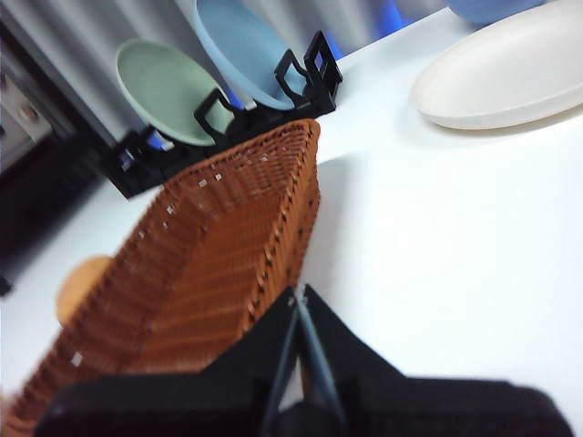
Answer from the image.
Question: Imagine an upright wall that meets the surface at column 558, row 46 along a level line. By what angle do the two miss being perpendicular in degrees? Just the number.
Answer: 3

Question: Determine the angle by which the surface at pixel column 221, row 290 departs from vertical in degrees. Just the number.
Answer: 89

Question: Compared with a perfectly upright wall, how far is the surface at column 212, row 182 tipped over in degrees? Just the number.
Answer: 4

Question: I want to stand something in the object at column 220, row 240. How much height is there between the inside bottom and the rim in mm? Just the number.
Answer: 59

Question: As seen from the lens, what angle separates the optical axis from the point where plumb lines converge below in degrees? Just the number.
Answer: 60

